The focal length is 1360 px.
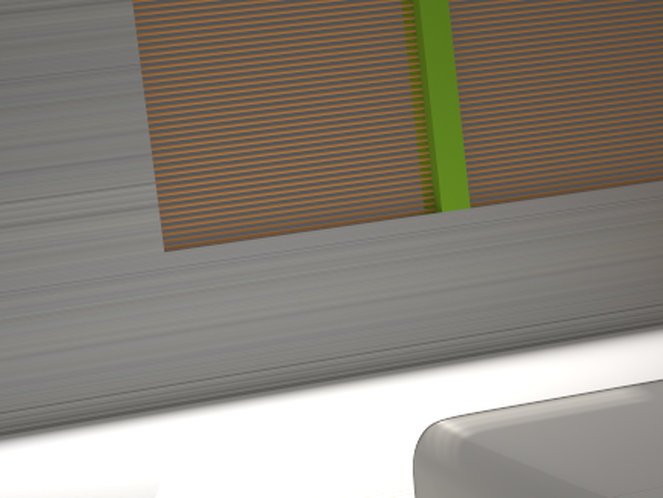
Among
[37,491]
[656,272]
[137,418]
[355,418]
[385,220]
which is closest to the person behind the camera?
[37,491]

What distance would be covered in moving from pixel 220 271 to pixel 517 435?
3.34 metres

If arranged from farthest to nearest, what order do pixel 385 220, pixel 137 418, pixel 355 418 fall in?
pixel 385 220 > pixel 137 418 > pixel 355 418

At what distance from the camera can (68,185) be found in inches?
220

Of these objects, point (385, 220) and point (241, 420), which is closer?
point (241, 420)

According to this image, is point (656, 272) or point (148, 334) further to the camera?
point (656, 272)

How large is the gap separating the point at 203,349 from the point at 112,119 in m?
1.06

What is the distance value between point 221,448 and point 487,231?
1.84 m

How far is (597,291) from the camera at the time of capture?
20.9 ft

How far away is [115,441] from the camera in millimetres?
5232

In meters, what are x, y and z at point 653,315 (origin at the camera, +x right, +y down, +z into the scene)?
(1.48, 0.31, 6.47)

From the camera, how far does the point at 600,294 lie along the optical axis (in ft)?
20.9

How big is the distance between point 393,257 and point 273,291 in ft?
1.85

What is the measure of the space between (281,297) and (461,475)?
3393 mm

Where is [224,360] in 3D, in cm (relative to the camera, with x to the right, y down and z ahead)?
(-46, 48, 585)

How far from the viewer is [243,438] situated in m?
5.06

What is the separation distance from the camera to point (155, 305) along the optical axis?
5739 mm

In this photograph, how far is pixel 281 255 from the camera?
5.90 meters

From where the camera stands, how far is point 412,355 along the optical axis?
20.1ft

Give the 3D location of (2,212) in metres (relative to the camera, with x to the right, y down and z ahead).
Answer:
(-1.36, -0.15, 5.52)

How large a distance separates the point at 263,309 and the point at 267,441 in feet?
3.34

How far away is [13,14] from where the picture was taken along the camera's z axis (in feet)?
18.0
